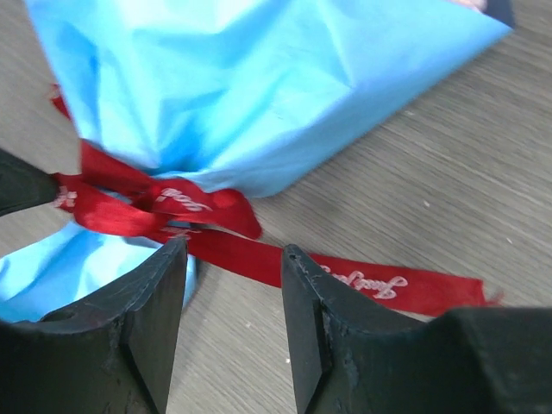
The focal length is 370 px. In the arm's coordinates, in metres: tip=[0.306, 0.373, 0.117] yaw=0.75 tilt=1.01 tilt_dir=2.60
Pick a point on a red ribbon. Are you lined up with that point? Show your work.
Red ribbon: at (413, 291)
Where the gripper would land if it went straight down: (297, 244)
Offset right in the image ~ 0.069 m
Offset up in the image ~ -0.026 m
Image right, in the arm's axes = (cos(yaw), sin(yaw)) = (cos(0.75), sin(0.75)) = (0.732, 0.682)
Image up, in the arm's axes = (-sin(yaw), cos(yaw)) = (-0.682, 0.732)
Move = offset right * image right + offset up * image up = 0.069 * (0.732, 0.682) + (-0.026) * (-0.682, 0.732) = (0.068, 0.028) m
Goal = tip + move = (0.306, 0.373) + (0.068, 0.028) = (0.374, 0.401) m
Distance to move = sqrt(0.068**2 + 0.028**2) = 0.074 m
Lined up (within 0.02 m)? 0.074 >= 0.02, so no
